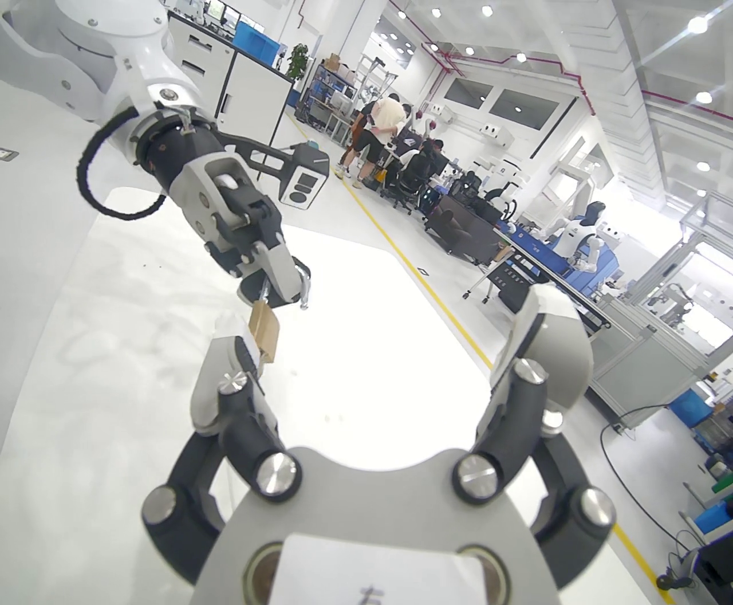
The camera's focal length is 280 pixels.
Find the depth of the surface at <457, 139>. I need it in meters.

roughly 6.50 meters

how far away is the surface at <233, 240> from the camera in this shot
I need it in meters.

roughly 0.21 meters

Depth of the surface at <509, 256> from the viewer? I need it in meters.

roughly 2.91 meters

